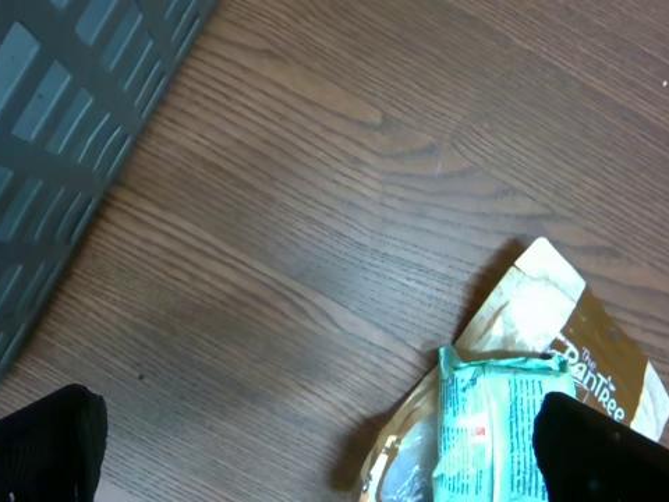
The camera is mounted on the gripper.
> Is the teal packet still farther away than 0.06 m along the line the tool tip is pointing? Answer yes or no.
Yes.
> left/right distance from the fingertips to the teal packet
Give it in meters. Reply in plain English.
0.098 m right, roughly.
